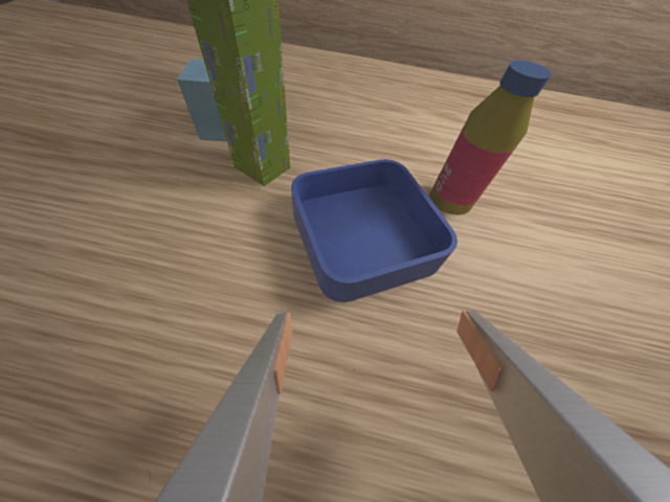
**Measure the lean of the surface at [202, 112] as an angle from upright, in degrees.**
around 0°

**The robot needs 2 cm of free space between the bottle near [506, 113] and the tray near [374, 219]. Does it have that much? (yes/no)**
yes

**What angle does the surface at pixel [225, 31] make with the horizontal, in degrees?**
around 90°

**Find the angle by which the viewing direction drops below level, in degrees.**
around 56°

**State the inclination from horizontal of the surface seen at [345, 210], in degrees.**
around 0°

